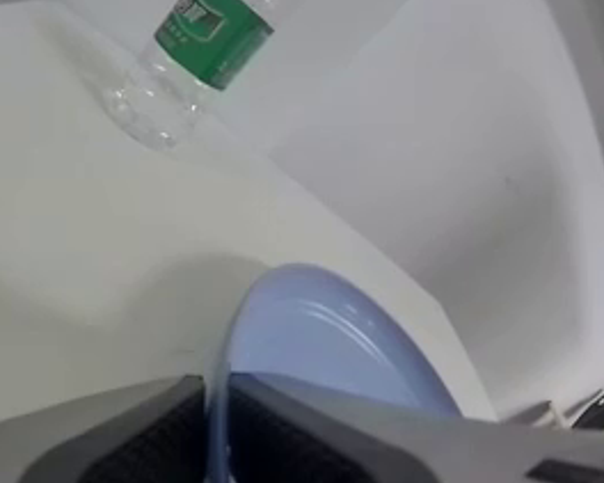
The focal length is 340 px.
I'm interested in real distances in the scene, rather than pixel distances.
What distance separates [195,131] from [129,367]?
0.255 m

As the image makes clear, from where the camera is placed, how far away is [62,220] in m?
0.126

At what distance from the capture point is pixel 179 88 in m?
0.196

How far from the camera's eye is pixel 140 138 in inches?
8.38

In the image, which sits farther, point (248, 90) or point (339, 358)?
point (248, 90)

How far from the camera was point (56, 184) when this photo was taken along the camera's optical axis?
0.134 m

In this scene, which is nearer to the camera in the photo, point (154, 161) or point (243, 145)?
point (154, 161)

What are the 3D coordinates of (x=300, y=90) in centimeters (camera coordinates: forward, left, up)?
(39.1, -0.5, 17.8)

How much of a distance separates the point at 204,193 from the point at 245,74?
0.193m

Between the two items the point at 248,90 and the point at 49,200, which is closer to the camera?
the point at 49,200

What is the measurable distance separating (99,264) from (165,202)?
78mm

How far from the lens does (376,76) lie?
508 millimetres

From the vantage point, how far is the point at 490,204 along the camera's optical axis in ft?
2.430

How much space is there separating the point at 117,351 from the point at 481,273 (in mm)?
941

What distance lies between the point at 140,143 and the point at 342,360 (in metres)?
0.199

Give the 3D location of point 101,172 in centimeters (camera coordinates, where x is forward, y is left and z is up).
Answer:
(16.6, 11.0, 3.8)

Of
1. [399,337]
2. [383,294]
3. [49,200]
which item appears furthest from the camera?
[383,294]

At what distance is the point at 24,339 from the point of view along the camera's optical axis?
3.40 inches

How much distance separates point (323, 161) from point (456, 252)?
0.432 metres

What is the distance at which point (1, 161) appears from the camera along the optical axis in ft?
0.365

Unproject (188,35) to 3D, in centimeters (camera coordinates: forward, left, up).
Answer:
(17.6, 6.2, 12.4)

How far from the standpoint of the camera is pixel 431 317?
588 mm

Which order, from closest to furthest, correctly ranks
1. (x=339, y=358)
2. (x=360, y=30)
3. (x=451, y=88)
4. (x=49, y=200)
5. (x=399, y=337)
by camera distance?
(x=49, y=200), (x=339, y=358), (x=399, y=337), (x=360, y=30), (x=451, y=88)
